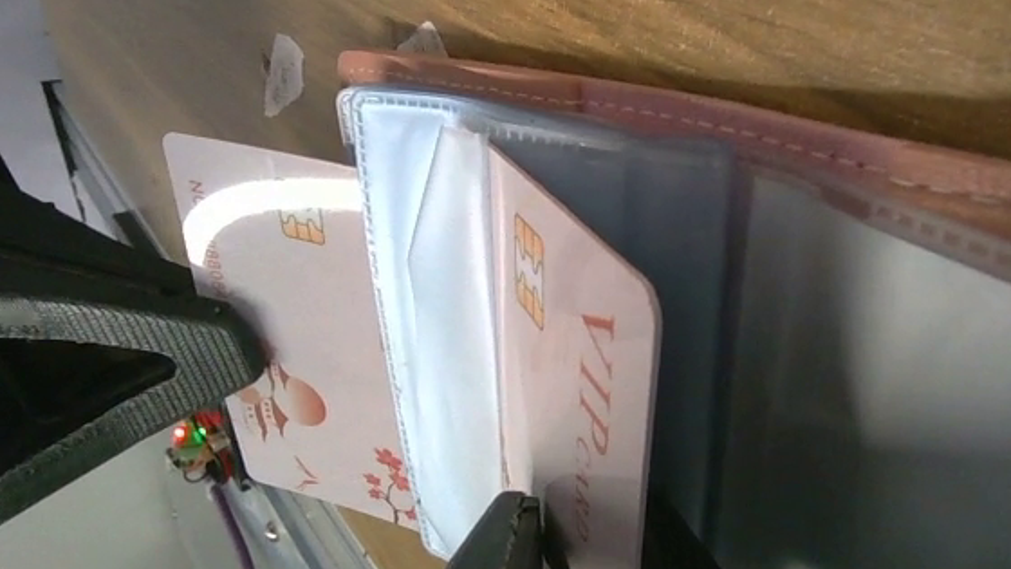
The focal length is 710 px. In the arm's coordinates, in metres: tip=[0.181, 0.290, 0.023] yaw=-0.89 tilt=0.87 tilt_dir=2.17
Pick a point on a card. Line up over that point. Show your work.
Card: pixel (271, 219)
Where the gripper would land: (580, 527)
Gap right in the image ≈ -0.068 m
Gap up in the image ≈ 0.031 m
Image right, in the arm's axes = (cos(yaw), sin(yaw)) = (cos(-0.89), sin(-0.89)) = (0.629, -0.777)
Image up, in the arm's axes = (-sin(yaw), cos(yaw)) = (0.777, 0.629)
Move = gap right × image right + gap up × image up = -0.068 × (0.629, -0.777) + 0.031 × (0.777, 0.629) = (-0.019, 0.072) m
Target = tip + move = (0.181, 0.290) + (-0.019, 0.072) = (0.162, 0.362) m
Length of the move = √((-0.019)² + 0.072²) = 0.074 m
Lined up before moving (within 0.02 m)? 0.074 ≥ 0.02, so no
